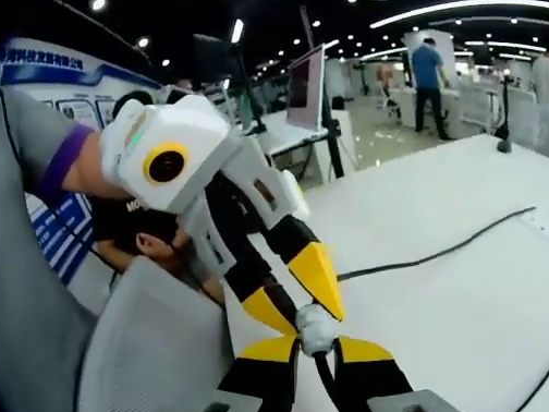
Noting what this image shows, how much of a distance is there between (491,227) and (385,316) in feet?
0.947

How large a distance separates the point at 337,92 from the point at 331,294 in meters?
5.869

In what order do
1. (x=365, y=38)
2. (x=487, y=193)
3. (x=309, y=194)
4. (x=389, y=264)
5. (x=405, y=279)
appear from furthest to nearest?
1. (x=365, y=38)
2. (x=309, y=194)
3. (x=487, y=193)
4. (x=389, y=264)
5. (x=405, y=279)

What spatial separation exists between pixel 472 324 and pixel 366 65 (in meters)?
5.992

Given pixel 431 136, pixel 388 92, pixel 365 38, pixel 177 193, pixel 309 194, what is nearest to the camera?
pixel 177 193

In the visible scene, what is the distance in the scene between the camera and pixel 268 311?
0.440ft

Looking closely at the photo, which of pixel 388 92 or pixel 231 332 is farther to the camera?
pixel 388 92

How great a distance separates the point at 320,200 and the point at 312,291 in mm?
465

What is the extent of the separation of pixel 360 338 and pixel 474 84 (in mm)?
3489

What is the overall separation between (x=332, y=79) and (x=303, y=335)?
5933mm

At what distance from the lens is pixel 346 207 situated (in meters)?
0.506

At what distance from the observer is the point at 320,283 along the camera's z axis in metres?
0.125

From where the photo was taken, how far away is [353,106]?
15.866ft

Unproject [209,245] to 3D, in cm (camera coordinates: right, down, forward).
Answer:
(-4.7, 2.7, 15.9)

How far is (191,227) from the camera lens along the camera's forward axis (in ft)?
0.543

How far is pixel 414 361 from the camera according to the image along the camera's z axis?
0.178 meters

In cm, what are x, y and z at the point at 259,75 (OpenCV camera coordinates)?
(-45.1, -316.3, 498.1)

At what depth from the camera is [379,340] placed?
22.1 centimetres

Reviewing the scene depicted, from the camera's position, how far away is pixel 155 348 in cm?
21.0

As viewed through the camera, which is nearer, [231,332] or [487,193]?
[231,332]

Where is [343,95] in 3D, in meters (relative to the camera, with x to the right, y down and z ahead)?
(1.598, -2.762, 5.041)

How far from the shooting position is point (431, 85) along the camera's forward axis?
2.433 meters

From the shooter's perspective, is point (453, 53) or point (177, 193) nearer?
point (177, 193)
